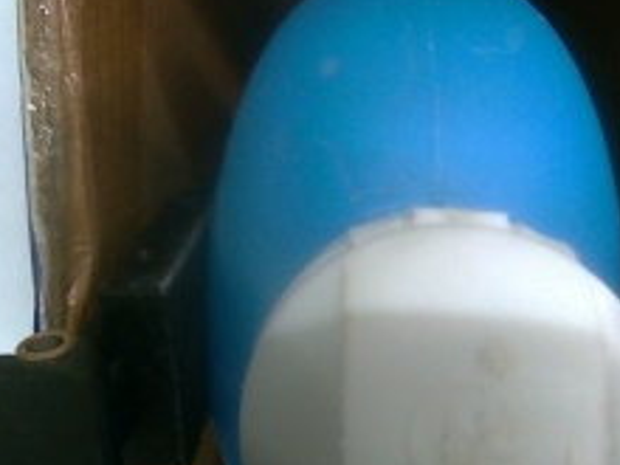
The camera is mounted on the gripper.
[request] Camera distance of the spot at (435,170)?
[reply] 0.066 m
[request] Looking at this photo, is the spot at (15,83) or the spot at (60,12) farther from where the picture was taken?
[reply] The spot at (15,83)
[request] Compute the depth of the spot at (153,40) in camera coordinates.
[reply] 0.097 m
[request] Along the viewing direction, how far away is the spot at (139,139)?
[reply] 0.087 m
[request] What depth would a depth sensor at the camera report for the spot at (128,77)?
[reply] 0.092 m
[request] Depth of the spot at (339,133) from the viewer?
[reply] 0.070 m
